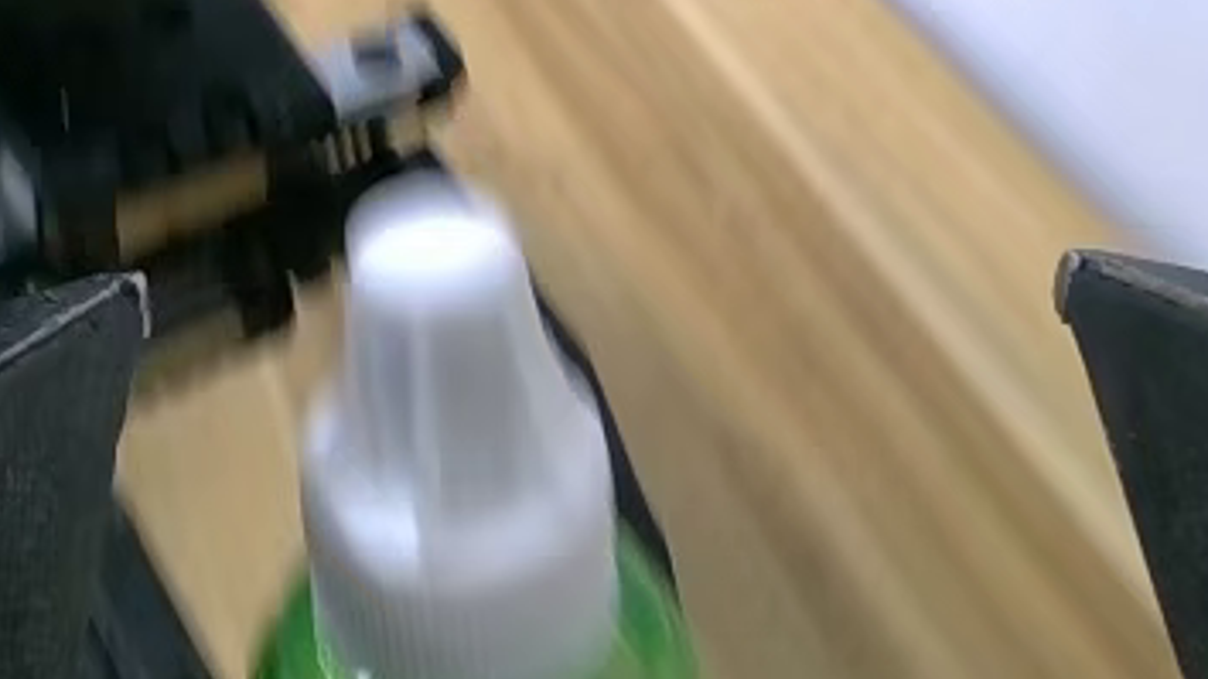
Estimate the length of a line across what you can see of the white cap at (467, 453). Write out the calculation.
Real span ≈ 2.4 cm
Opposite edges: (305, 453), (605, 453)
Span in the image = 605 − 305 = 300 px
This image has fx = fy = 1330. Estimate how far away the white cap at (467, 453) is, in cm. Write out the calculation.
Distance from the camera = focal length × real span / span in the image = 1330 × 2.4 / 300 = 10.6 cm
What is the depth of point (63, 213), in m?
0.134
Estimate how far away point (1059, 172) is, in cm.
32.4
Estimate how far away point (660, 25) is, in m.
0.370
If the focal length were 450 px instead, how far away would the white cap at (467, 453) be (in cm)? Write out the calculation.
Distance from the camera = focal length × real span / span in the image = 450 × 2.4 / 300 = 3.6 cm
